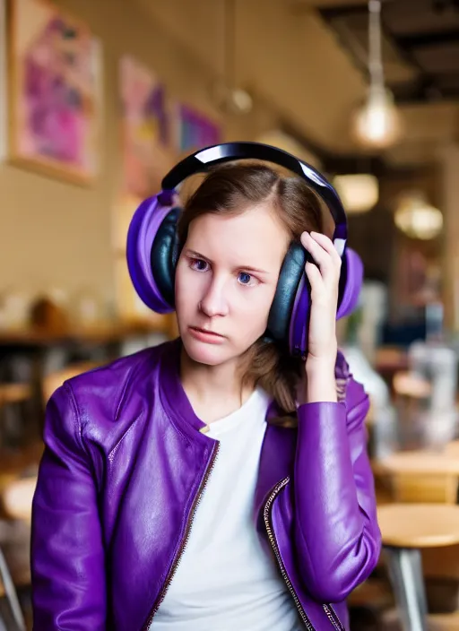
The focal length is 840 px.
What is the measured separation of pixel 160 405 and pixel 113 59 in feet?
20.4

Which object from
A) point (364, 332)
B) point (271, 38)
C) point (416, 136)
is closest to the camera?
point (364, 332)

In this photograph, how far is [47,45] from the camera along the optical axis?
5.78 meters

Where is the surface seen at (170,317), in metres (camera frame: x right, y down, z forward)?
(-0.48, 0.02, 6.82)

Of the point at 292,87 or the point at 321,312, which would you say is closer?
the point at 321,312

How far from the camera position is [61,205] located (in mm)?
6277

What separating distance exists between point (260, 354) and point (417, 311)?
14.5 metres

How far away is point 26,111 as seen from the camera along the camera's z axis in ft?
18.2

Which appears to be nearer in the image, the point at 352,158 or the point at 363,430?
the point at 363,430

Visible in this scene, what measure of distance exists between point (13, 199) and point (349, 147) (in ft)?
31.7

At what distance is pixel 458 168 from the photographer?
13.8 metres

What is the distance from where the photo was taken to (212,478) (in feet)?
3.81

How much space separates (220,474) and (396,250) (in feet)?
47.6

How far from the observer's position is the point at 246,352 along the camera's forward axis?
1.21 m

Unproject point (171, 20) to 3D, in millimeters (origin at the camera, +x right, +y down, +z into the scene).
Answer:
(-543, -2773, 7852)

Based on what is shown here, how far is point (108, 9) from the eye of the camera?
6.79m

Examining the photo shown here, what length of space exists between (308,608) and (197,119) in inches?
310

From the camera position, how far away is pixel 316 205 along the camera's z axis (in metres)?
1.20

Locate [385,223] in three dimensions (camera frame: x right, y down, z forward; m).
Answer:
(2.81, -1.66, 15.09)

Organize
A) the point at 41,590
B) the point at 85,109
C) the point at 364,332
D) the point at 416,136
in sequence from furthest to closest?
the point at 416,136
the point at 85,109
the point at 364,332
the point at 41,590

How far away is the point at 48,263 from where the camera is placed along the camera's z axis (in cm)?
609

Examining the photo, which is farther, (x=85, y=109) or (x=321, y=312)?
(x=85, y=109)

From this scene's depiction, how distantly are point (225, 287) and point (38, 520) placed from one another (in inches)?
16.0
